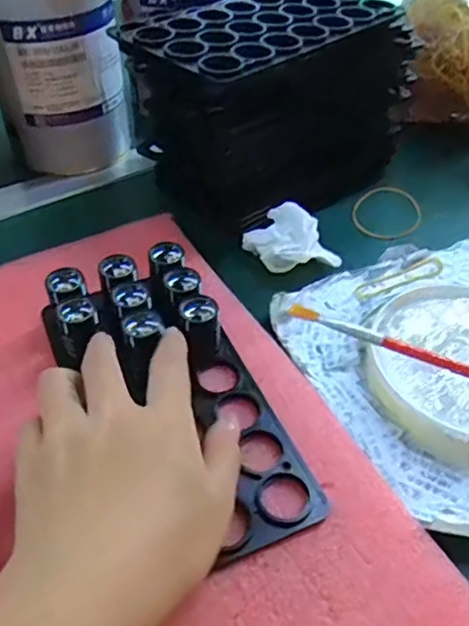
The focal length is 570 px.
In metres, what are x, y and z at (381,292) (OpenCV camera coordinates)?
(0.102, -0.014, 0.396)

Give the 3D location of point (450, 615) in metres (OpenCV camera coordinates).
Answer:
(0.092, 0.129, 0.242)

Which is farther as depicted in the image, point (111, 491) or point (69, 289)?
point (69, 289)

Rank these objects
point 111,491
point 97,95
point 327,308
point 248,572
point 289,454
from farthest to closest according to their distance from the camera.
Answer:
point 97,95, point 327,308, point 289,454, point 248,572, point 111,491

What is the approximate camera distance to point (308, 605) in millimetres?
245

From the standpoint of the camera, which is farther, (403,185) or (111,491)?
(403,185)

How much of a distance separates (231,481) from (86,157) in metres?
0.341

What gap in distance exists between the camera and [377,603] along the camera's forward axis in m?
0.247

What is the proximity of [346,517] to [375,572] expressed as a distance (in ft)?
0.090

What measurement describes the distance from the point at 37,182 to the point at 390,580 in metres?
0.454

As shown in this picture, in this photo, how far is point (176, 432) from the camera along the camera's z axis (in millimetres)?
234

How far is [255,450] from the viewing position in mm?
297

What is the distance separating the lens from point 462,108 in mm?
567

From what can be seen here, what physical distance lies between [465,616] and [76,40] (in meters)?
0.440

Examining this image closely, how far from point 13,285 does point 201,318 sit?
5.83 inches

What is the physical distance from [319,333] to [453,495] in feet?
0.408

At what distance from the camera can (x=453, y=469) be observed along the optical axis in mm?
301

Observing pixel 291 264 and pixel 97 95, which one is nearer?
pixel 291 264

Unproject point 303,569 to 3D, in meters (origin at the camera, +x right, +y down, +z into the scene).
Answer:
(0.031, 0.116, 0.255)

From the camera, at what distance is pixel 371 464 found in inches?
11.79

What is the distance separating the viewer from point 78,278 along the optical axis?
338 mm

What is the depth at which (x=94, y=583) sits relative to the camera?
179 mm

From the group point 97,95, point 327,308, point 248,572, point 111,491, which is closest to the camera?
point 111,491
